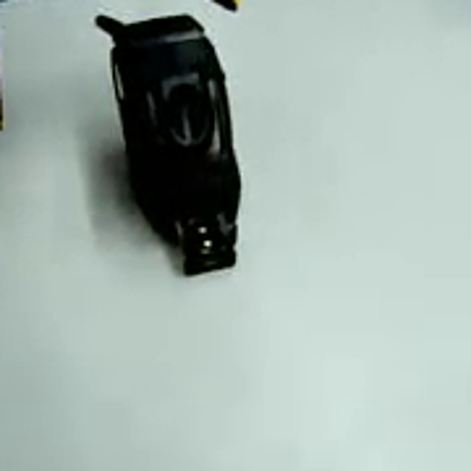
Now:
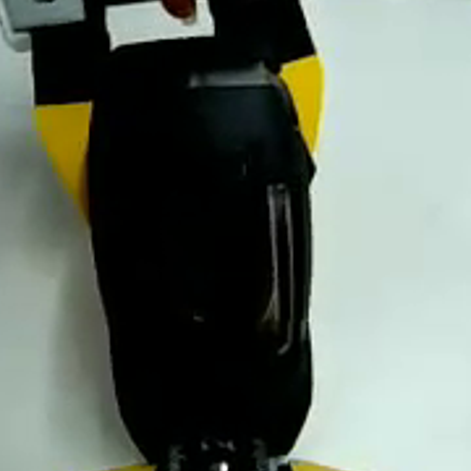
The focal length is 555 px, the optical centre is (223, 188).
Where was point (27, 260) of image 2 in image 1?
[52, 167]
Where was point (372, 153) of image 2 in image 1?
[262, 74]
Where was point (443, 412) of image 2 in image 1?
[321, 206]
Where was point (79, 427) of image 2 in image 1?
[117, 244]
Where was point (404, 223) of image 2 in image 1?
[286, 113]
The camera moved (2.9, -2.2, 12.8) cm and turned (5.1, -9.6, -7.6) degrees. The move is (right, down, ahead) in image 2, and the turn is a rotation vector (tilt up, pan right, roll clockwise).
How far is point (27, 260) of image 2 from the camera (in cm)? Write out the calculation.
Match in image 1: (52, 167)
Lens distortion: too large to triangulate
Depth ≈ 20.7 cm
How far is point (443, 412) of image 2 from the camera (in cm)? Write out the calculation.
Match in image 1: (321, 206)
Lens distortion: too large to triangulate
Depth ≈ 14.5 cm
